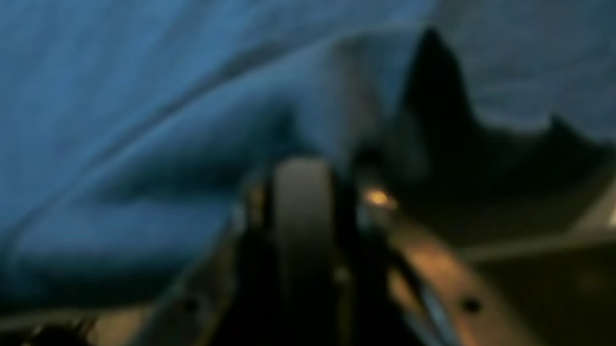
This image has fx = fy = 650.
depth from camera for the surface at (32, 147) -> approximately 29.6 cm
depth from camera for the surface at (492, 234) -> approximately 19.7 cm
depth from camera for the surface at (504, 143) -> approximately 19.7 cm
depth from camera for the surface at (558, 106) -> approximately 22.6 cm
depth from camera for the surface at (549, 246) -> approximately 19.2 cm
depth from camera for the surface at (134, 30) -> approximately 33.4 cm
